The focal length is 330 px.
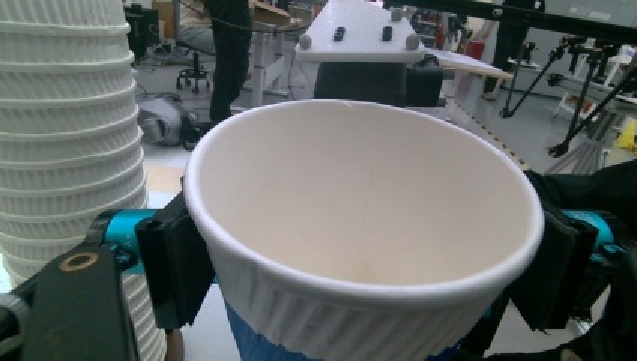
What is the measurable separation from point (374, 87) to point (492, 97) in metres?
4.176

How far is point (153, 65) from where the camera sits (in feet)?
11.384

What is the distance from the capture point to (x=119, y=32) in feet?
0.515

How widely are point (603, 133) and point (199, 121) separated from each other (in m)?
2.241

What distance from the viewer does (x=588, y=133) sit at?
1.649m

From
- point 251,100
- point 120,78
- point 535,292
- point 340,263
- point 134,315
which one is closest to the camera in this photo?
point 535,292

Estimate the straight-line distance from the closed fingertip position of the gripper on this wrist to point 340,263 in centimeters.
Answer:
2.3

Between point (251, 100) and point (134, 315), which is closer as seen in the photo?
point (134, 315)

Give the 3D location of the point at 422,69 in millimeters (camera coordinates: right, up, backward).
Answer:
(47, 50, -147)

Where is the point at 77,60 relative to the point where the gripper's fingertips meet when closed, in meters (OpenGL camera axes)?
(-0.117, 0.060, -0.030)

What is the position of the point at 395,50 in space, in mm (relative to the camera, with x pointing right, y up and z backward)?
(32, 53, -134)

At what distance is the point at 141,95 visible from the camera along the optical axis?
102.61 inches

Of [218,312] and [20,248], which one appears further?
[218,312]

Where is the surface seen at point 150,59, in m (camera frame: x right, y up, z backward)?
(-1.889, 1.361, -3.650)

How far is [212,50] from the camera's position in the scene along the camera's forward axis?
2.869 meters

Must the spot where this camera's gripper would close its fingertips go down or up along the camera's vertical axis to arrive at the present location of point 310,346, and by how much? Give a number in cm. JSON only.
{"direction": "down", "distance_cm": 2.4}

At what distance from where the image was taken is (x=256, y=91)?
262.5 centimetres

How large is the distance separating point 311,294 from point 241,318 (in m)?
0.027

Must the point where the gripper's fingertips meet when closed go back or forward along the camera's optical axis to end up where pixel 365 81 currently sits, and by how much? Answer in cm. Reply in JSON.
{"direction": "forward", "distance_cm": 3.3}

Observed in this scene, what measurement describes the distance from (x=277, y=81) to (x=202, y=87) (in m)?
0.711

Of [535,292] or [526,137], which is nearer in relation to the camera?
[535,292]

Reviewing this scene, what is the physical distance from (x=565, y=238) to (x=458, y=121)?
367.4 centimetres

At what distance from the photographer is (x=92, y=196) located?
0.170m

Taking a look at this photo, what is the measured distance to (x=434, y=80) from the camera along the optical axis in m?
0.148

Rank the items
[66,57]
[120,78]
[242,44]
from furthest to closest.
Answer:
[242,44] → [120,78] → [66,57]

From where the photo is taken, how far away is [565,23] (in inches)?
37.25
